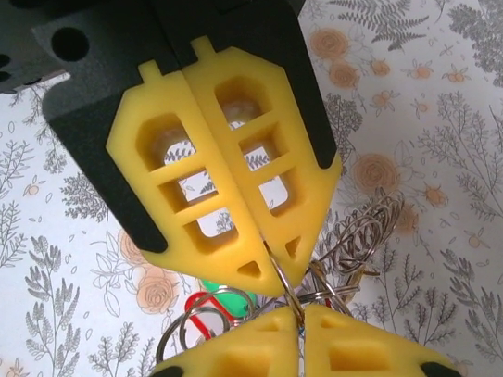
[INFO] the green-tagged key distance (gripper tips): 0.18 m
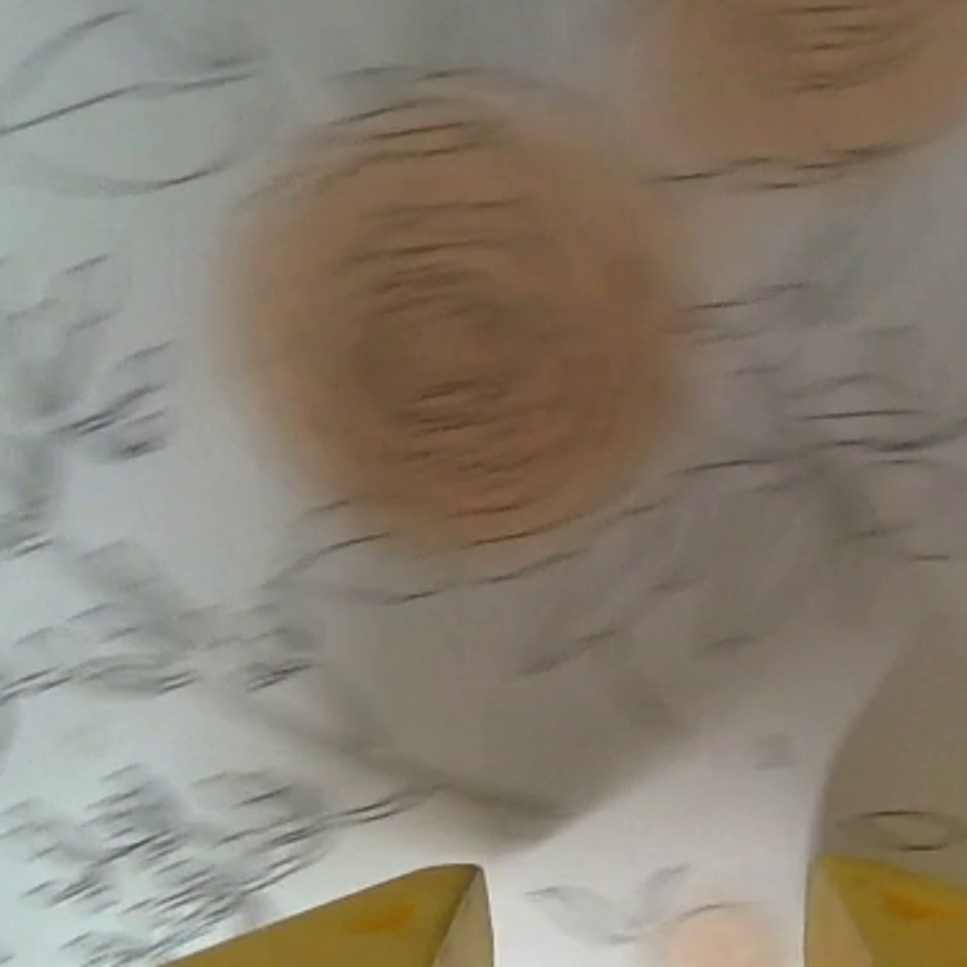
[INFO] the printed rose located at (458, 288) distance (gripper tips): 0.06 m
